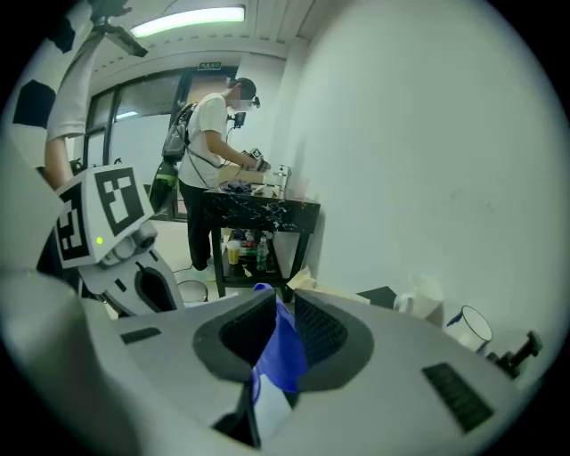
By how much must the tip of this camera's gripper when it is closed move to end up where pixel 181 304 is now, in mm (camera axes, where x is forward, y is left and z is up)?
(29, 128, -49)

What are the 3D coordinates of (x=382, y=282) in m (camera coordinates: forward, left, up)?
(0.283, -0.249, -0.145)

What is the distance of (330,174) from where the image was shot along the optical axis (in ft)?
1.837

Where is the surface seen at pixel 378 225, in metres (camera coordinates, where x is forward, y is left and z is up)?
(0.317, -0.253, 0.000)

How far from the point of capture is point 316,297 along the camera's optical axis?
87mm

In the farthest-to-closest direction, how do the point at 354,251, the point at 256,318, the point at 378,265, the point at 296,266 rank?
the point at 296,266
the point at 354,251
the point at 378,265
the point at 256,318

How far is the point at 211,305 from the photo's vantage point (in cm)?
6.7

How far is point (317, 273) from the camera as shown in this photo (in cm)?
60.9

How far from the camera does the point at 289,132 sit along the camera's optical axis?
1.319 m

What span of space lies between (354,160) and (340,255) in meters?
0.343

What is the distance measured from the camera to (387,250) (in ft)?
0.930

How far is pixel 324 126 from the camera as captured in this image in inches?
24.42

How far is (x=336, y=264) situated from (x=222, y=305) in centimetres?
48.6

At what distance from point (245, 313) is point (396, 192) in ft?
1.247

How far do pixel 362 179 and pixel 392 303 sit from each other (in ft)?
1.161

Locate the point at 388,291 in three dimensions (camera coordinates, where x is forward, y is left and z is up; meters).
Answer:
(0.249, -0.243, -0.154)

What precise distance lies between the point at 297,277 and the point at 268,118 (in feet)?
5.685

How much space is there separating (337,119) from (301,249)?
670mm

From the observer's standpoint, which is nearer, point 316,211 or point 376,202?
point 376,202

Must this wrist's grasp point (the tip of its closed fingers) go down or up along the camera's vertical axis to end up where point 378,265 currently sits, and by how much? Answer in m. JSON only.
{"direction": "down", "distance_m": 0.053}

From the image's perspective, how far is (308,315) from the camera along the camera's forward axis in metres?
0.079

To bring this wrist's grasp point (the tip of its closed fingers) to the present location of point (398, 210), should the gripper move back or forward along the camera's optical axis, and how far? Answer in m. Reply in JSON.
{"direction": "forward", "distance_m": 0.156}

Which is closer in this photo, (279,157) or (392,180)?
(392,180)

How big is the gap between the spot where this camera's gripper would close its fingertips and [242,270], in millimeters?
763

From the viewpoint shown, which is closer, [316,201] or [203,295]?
[316,201]

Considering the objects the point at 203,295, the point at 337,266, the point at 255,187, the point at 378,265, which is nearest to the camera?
the point at 378,265

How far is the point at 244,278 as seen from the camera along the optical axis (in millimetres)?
743
